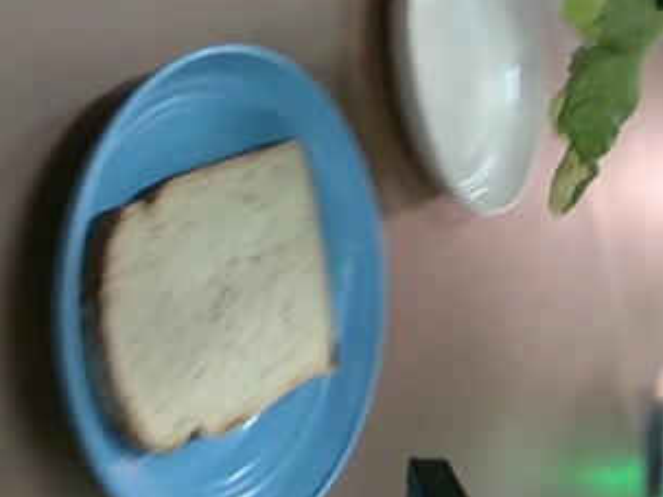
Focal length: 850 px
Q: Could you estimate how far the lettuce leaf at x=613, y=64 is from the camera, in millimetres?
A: ~442 mm
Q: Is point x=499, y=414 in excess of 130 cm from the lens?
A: nope
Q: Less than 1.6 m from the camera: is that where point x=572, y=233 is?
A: yep
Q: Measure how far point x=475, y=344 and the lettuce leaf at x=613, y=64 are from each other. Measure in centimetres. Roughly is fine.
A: ~22 cm
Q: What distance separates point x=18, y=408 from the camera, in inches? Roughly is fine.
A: ~11 in
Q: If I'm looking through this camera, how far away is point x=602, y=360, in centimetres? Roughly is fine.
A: ~83 cm
